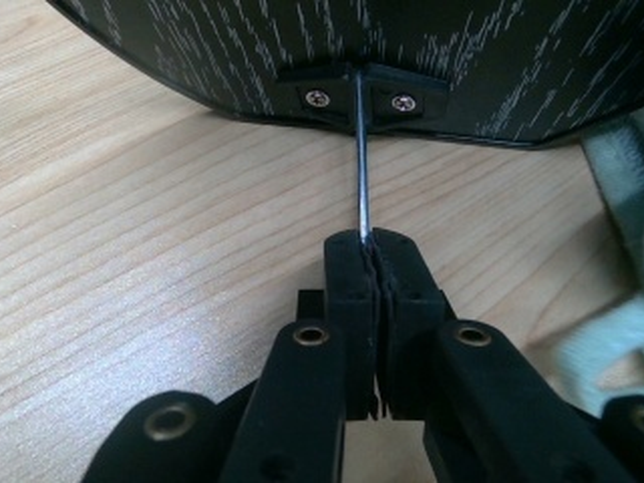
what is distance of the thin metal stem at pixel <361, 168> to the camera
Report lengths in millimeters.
105 millimeters
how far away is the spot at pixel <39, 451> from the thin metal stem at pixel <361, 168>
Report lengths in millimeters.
99 millimeters
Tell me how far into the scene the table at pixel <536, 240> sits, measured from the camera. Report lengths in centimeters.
12.0 centimeters
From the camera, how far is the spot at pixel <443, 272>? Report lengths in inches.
4.6 inches
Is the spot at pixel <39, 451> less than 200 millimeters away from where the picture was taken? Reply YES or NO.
YES
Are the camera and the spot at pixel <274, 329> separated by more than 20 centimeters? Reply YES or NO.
NO
